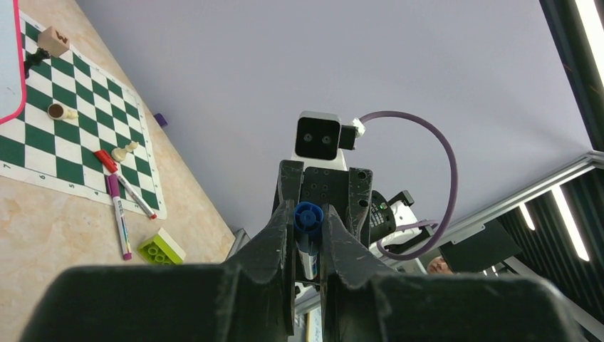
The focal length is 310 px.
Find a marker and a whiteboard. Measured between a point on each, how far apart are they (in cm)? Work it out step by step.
Marker: at (101, 153), depth ≈ 48.3 cm
Whiteboard: at (18, 81), depth ≈ 35.2 cm
Offset in the image plane ≈ 7.6 cm
Depth offset = 48.3 - 35.2 = 13.1 cm
Distance = √(offset in the image plane² + depth offset²) = √(7.6² + 13.1²) = 15.1 cm
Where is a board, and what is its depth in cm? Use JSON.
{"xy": [49, 146], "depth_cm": 41.1}
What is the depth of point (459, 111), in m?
0.779
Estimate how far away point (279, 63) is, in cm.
74.9
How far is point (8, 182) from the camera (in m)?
0.341
